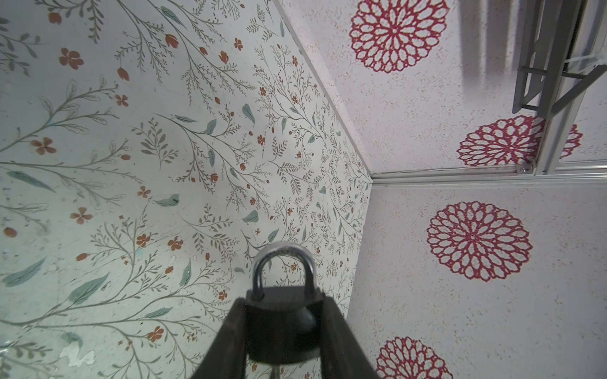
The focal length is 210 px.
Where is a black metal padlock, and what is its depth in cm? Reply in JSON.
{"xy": [283, 309], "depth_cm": 7.8}
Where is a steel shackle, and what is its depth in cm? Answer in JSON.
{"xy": [289, 249], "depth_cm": 8.4}
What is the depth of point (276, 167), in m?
0.397
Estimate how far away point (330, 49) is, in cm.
49.3
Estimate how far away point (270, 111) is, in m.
0.387
